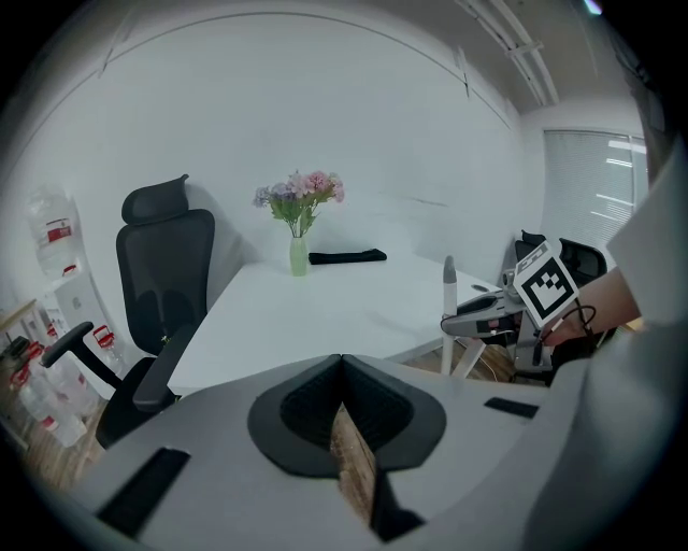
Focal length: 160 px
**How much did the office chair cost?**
The photo can't tell me what the chair cost.

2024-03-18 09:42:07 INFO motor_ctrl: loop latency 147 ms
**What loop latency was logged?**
147 ms

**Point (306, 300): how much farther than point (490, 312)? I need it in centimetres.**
21.9

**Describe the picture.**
A fisheye view from a gripper shows a white-walled room with a white table, a vase of flowers, black office chairs, large plastic bottles, and someone's arm beside another device with a black-and-white marker.

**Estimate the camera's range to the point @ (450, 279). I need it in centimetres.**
21.9

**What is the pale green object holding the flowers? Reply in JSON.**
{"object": "vase"}

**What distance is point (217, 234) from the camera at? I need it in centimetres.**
57.8

